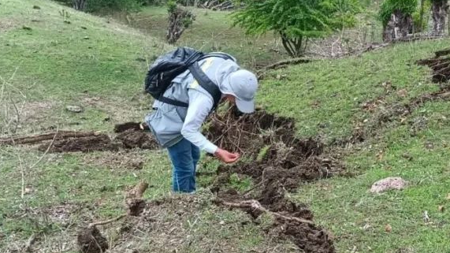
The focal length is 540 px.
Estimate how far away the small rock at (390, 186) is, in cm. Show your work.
Edge pixels: (369, 189), (407, 182)
Actual size ≈ 31.3 cm
Size in pixels = √((407 − 369)² + (189 − 182)²) = 39 px
Distance = focal length × actual size ÷ size in pixels = 540 × 31.3 ÷ 39 = 433.4 cm
